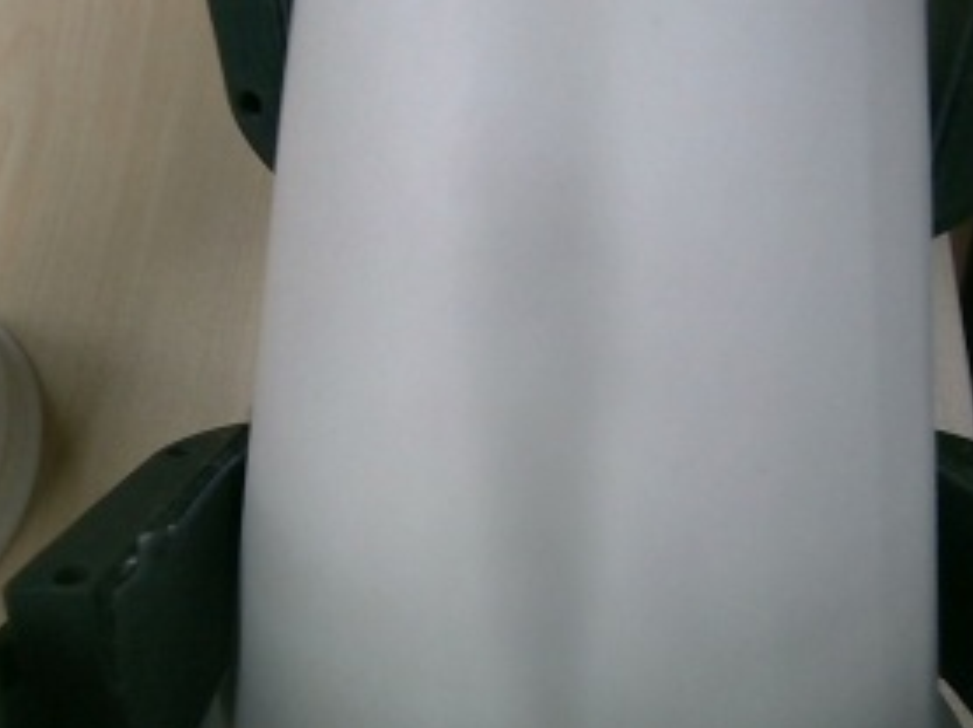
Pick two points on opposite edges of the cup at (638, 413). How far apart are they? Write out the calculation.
Real size: about 6.0 cm
Opposite edges: (253, 413), (932, 413)
Size in the image = 932 - 253 = 679 px
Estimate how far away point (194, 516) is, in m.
0.073
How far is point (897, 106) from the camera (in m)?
0.062
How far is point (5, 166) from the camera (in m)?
0.192
